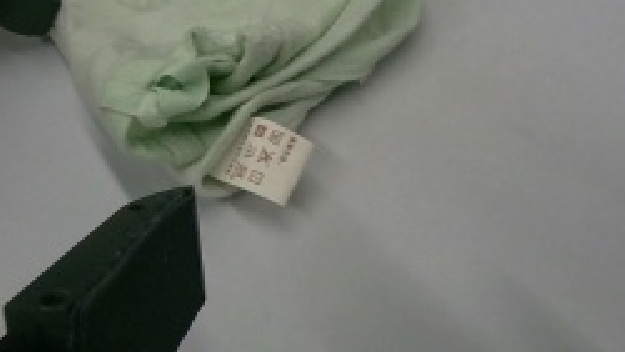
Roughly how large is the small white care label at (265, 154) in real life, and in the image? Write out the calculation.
Physical size ≈ 2.2 cm
Edge pixels: (247, 191), (280, 126)
Apparent size = √((280 − 247)² + (191 − 126)²) = 73 px
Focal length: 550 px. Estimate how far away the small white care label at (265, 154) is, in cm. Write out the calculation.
Distance from the camera = focal length × physical size / apparent size = 550 × 2.2 / 73 = 16.6 cm
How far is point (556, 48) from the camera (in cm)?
18.5
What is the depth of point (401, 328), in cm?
13.1
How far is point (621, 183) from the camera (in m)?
0.150
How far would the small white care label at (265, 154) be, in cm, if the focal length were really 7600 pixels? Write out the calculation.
Distance from the camera = focal length × physical size / apparent size = 7600 × 2.2 / 73 = 229.0 cm
